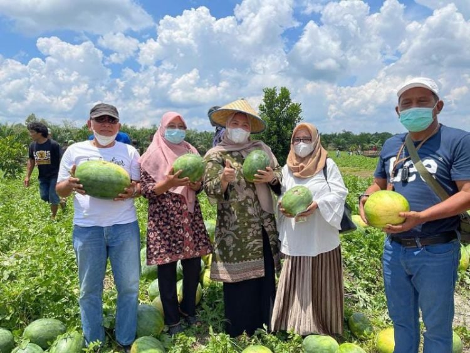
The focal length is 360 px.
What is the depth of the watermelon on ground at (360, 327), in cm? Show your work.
Endpoints: (360, 312), (360, 339)
True span ≈ 27.3 cm
Span in the image = 339 − 312 = 27 px
Depth = focal length × true span ÷ span in the image = 360 × 27.3 ÷ 27 = 364.0 cm
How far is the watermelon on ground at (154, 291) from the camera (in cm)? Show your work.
Endpoints: (157, 279), (151, 300)
True span ≈ 26.8 cm
Span in the image = √((157 − 151)² + (300 − 279)²) = 22 px
Depth = focal length × true span ÷ span in the image = 360 × 26.8 ÷ 22 = 438.5 cm
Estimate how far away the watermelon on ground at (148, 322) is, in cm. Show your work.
Endpoints: (150, 304), (150, 336)
True span ≈ 31.2 cm
Span in the image = 336 − 304 = 32 px
Depth = focal length × true span ÷ span in the image = 360 × 31.2 ÷ 32 = 351.0 cm
